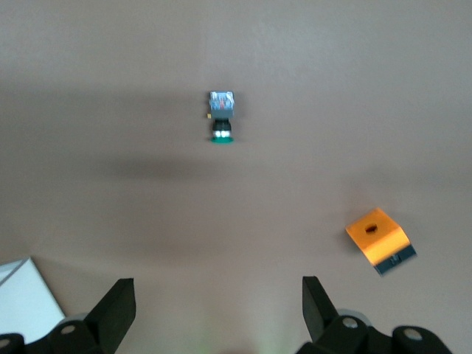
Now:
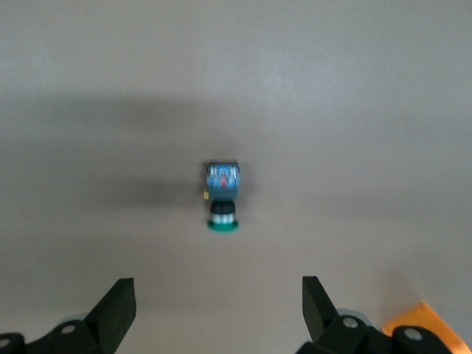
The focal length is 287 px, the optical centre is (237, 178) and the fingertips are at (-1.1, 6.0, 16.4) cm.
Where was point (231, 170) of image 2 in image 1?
[227, 96]
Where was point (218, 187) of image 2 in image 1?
[218, 108]
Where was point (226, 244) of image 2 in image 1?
[224, 155]
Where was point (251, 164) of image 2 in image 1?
[244, 93]
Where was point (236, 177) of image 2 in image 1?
[231, 101]
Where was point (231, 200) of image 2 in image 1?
[228, 119]
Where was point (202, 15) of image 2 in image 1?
out of view
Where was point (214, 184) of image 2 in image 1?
[215, 106]
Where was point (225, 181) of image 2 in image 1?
[223, 104]
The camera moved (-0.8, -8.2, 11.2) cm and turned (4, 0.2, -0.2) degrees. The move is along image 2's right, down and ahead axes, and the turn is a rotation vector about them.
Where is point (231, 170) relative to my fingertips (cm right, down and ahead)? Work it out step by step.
In image 1: (227, 96)
Lens distortion: small
With the camera's turn undone = (227, 96) rotated by (-4, -0.2, 0.2) degrees = (226, 117)
Disparity in y = 117 − 170 = -53 px
Pixels from centre = 117 − 178 = -61 px
Depth = (focal length × move down − pixels from centre × move ahead) ÷ disparity = (287 × (-8.2) − (-61) × 11.2) ÷ (-53) = (-2353.4 − (-683.2)) ÷ (-53) = -1670.2 ÷ (-53) = 31.5 cm
Right of the camera = (x − centre x) × depth ÷ focal length = (231 − 237) × 31.5 ÷ 287 = -0.7 cm
Down from the camera = (y − centre y) × depth ÷ focal length = (170 − 178) × 31.5 ÷ 287 = -0.9 cm
From the fingertips = (right, down, depth) − fingertips = (-0.7, -0.9, 31.5) − (-1.1, 6.0, 16.4) = (0.4, -6.9, 15.1) cm
Would the fingertips close on that exact spot? no
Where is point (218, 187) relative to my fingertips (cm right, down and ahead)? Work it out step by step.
In image 1: (218, 108)
Lens distortion: small
With the camera's turn undone = (218, 108) rotated by (-4, -0.2, 0.2) degrees = (217, 129)
Disparity in y = 129 − 187 = -58 px
Pixels from centre = 129 − 178 = -49 px
Depth = (focal length × move down − pixels from centre × move ahead) ÷ disparity = (287 × (-8.2) − (-49) × 11.2) ÷ (-58) = (-2353.4 − (-548.8)) ÷ (-58) = -1804.6 ÷ (-58) = 31.1 cm
Right of the camera = (x − centre x) × depth ÷ focal length = (218 − 237) × 31.1 ÷ 287 = -2.1 cm
Down from the camera = (y − centre y) × depth ÷ focal length = (187 − 178) × 31.1 ÷ 287 = 1.0 cm
From the fingertips = (right, down, depth) − fingertips = (-2.1, 1.0, 31.1) − (-1.1, 6.0, 16.4) = (-1.0, -5.0, 14.7) cm
Would the fingertips close on that exact spot? no
